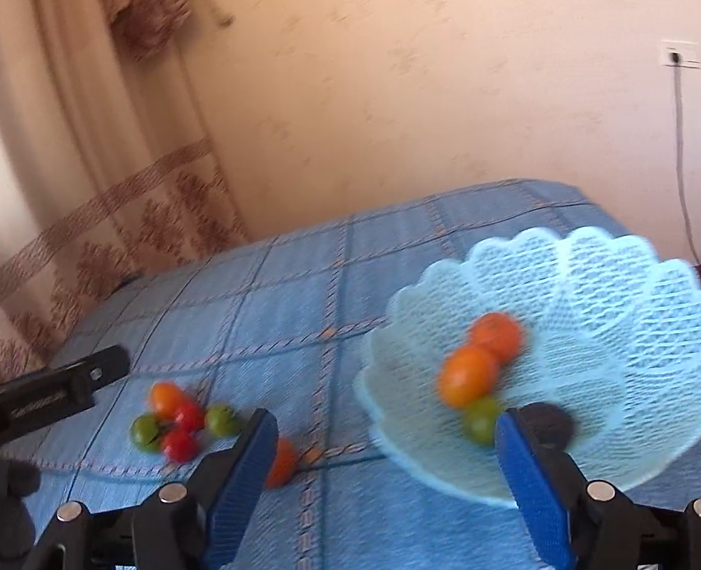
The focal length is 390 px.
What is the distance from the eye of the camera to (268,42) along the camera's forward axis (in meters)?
0.945

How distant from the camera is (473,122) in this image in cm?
100.7

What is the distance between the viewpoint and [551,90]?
36.02 inches

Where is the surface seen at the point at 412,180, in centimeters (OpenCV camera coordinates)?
(18.1, -31.6, 112.0)

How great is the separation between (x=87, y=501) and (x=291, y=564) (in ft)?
0.697

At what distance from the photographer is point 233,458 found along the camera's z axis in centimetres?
8.5

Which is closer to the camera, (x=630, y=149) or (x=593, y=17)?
(x=593, y=17)

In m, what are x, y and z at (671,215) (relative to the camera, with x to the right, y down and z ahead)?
(1.141, -0.284, 1.019)

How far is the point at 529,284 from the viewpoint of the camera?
0.274 meters

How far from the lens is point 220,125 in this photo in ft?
3.567

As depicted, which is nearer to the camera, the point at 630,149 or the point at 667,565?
the point at 667,565

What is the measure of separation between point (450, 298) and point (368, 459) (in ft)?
0.429

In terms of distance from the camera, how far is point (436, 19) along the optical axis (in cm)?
86.6

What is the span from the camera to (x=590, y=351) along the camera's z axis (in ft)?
0.734

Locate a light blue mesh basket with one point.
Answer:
(639, 308)

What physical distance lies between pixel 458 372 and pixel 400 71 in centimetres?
99.4

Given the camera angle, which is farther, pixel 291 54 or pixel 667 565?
pixel 291 54

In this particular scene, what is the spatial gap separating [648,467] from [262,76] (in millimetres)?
1192
